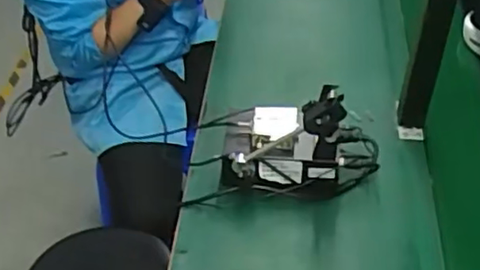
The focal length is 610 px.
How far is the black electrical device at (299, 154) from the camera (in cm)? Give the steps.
Endpoints: (224, 143), (378, 144)
Physical size: about 23.1 cm
Size in pixels = sqrt((378 - 224)^2 + (144 - 143)^2) = 154 px
Depth = focal length * physical size / size in pixels = 610 * 23.1 / 154 = 91.5 cm
